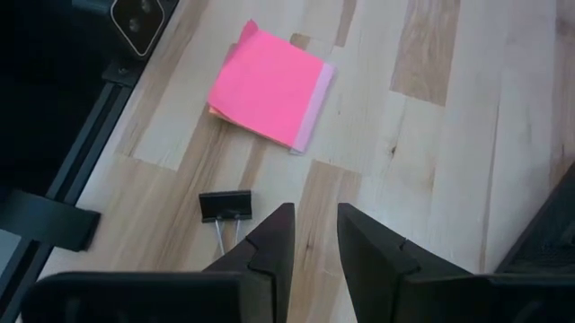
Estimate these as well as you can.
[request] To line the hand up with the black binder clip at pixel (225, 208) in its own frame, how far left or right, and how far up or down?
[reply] 52 millimetres to the left and 38 millimetres down
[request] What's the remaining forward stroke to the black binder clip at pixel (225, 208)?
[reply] 71 millimetres
